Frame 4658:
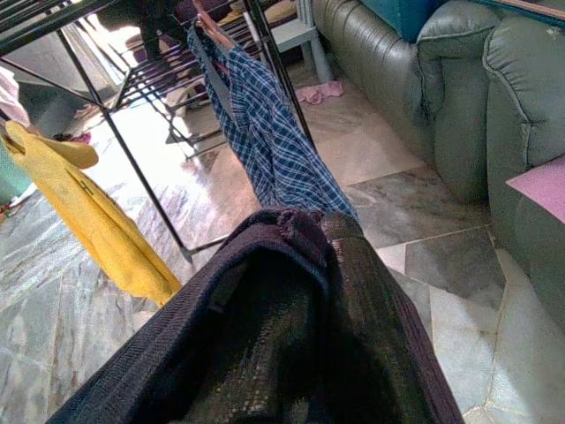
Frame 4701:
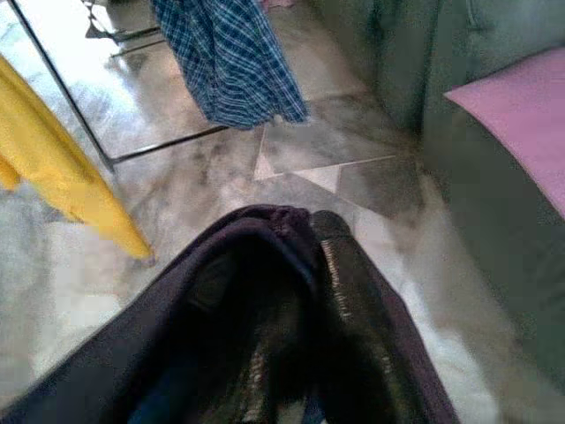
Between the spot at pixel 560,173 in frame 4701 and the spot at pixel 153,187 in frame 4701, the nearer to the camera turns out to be the spot at pixel 560,173 in frame 4701.
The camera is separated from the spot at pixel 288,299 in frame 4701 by 6.3 centimeters.
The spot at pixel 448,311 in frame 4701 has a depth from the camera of 78.8 centimeters.
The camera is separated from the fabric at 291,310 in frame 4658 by 5.8 centimeters.
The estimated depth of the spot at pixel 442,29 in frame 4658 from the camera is 70.3 centimeters.
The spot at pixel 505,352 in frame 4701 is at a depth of 73.5 centimeters.
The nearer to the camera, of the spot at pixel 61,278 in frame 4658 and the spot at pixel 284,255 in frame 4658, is the spot at pixel 284,255 in frame 4658.
